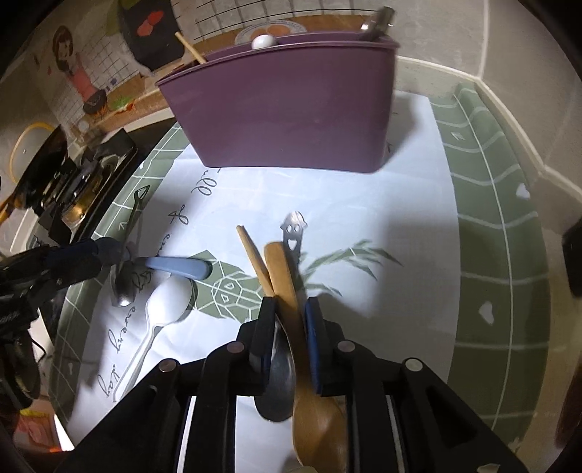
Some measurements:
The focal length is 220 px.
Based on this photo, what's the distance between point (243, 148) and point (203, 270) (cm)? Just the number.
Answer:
10.8
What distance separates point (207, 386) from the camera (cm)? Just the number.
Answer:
5.7
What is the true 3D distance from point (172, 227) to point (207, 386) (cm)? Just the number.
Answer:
16.6
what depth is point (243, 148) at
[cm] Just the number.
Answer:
18.0
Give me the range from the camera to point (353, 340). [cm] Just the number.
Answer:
11.6
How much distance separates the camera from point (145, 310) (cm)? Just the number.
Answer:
14.6
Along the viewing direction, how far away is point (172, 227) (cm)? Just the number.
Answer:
18.6
